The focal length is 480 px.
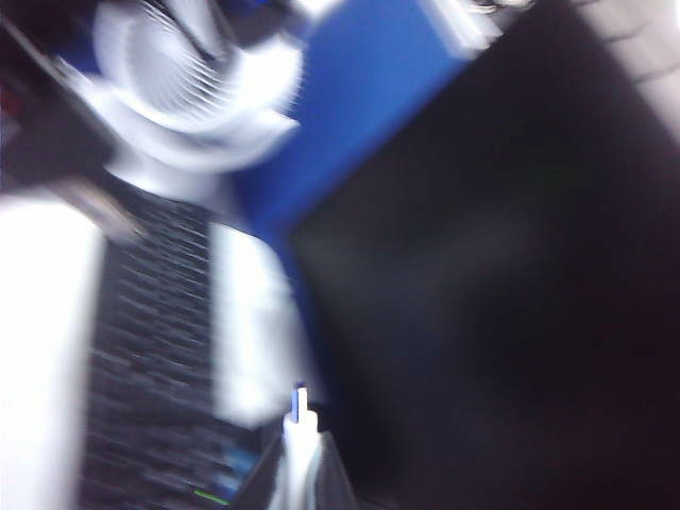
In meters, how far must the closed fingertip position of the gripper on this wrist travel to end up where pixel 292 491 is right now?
0.014

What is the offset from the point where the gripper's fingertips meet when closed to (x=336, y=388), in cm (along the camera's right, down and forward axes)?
(-0.1, 9.8, 38.7)

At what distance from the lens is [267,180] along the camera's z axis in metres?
0.768

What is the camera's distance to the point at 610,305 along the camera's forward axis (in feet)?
1.117

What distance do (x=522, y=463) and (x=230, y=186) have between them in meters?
0.620

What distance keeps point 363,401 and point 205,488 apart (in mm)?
165

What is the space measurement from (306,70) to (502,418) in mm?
579

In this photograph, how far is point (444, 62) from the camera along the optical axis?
1.967 ft

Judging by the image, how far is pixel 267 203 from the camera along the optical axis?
2.501ft

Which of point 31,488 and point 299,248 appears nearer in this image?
point 31,488

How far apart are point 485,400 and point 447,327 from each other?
6.5 cm

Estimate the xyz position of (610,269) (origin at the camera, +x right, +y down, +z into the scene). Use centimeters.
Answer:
(18.7, 1.1, 34.3)

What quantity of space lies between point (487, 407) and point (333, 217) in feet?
0.789

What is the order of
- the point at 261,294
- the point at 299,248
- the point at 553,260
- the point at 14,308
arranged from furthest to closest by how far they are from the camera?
the point at 261,294, the point at 299,248, the point at 14,308, the point at 553,260

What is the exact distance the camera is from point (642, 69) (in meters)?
0.345

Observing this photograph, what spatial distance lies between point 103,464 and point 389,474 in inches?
9.56

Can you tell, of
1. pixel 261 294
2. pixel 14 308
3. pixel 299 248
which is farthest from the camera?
pixel 261 294

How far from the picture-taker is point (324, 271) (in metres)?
0.511

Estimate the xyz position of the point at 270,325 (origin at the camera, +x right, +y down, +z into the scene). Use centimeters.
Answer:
(-10.4, 10.0, 66.5)

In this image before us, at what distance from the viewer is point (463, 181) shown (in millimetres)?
423

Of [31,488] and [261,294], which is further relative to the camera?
[261,294]

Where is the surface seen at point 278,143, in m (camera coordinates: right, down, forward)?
(-0.106, -0.172, 0.761)

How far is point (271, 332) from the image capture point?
0.660 meters

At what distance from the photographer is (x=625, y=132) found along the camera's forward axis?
1.135ft

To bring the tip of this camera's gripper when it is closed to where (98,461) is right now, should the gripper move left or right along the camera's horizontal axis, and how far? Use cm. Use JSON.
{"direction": "left", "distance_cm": 19.7}

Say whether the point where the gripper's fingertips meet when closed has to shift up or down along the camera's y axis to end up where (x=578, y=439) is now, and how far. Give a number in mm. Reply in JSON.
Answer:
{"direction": "down", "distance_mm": 94}

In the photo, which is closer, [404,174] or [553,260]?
[553,260]
